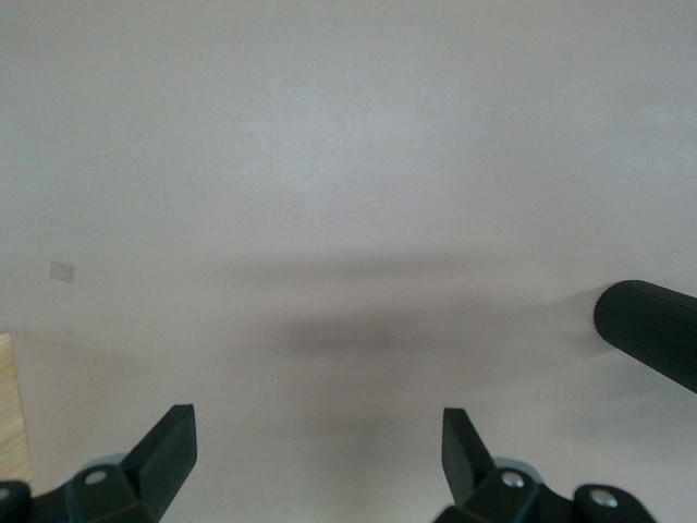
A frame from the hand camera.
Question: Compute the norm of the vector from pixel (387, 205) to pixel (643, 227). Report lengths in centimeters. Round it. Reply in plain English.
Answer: The direct distance between pixel (387, 205) and pixel (643, 227) works out to 34 cm.

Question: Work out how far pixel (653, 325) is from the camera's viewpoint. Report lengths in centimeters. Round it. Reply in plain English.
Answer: Pixel (653, 325) appears at a camera distance of 46 cm.

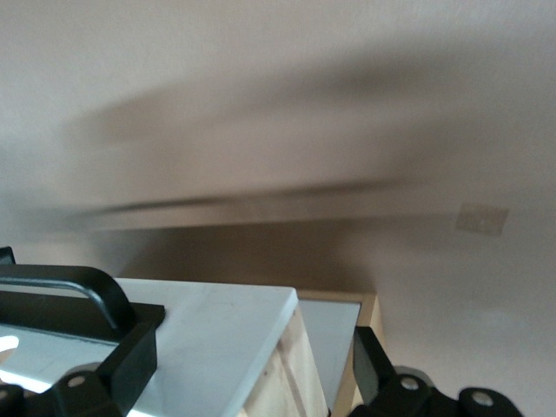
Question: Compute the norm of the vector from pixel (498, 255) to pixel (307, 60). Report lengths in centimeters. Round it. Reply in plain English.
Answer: The direct distance between pixel (498, 255) and pixel (307, 60) works out to 19 cm.

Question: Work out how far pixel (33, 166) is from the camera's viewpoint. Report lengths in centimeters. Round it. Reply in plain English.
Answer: Pixel (33, 166) appears at a camera distance of 40 cm.

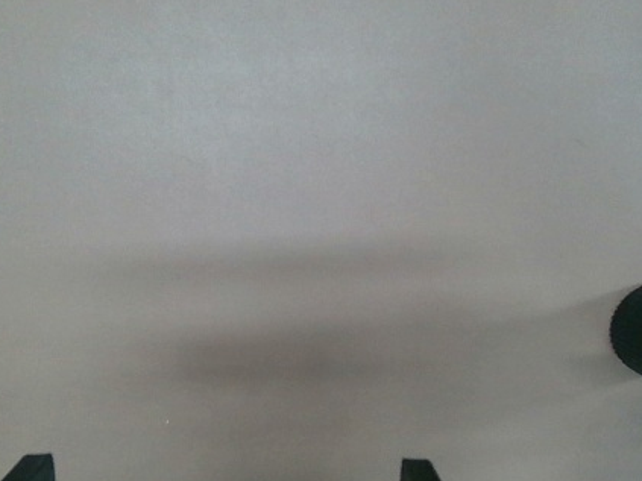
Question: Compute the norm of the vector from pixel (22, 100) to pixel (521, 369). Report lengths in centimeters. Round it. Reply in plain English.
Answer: The direct distance between pixel (22, 100) and pixel (521, 369) works out to 52 cm.

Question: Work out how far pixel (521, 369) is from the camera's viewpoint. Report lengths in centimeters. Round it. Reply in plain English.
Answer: Pixel (521, 369) appears at a camera distance of 58 cm.

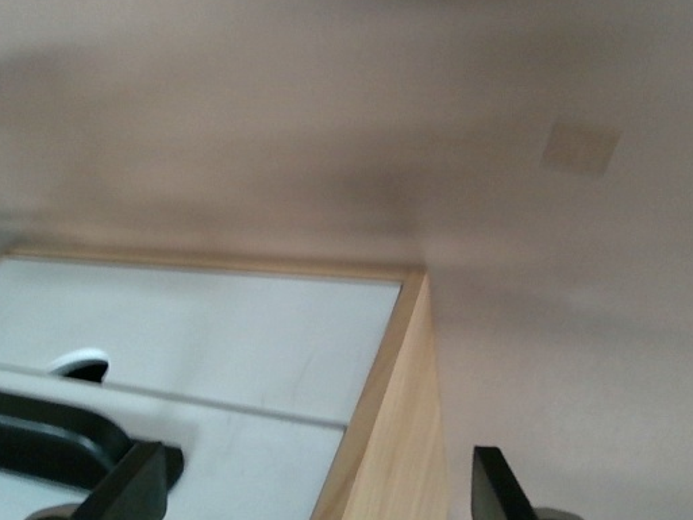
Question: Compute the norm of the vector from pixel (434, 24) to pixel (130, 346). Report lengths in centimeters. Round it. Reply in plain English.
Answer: The direct distance between pixel (434, 24) and pixel (130, 346) works out to 23 cm.

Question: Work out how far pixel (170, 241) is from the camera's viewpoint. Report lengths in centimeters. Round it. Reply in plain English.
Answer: Pixel (170, 241) appears at a camera distance of 36 cm.

